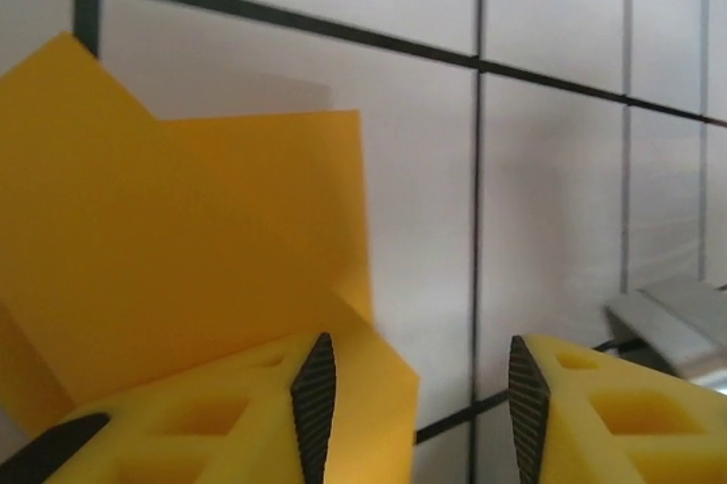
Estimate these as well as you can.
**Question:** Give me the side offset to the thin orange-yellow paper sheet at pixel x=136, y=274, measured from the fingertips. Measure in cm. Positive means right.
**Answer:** -4.2

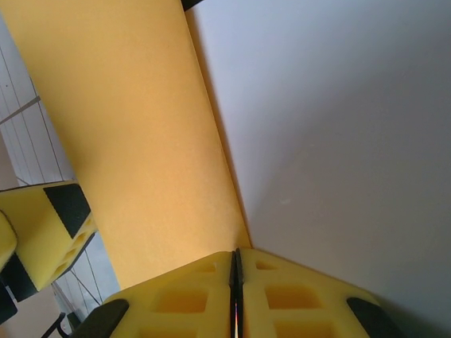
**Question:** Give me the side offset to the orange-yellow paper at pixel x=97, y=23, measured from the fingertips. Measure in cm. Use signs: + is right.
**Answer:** -4.5

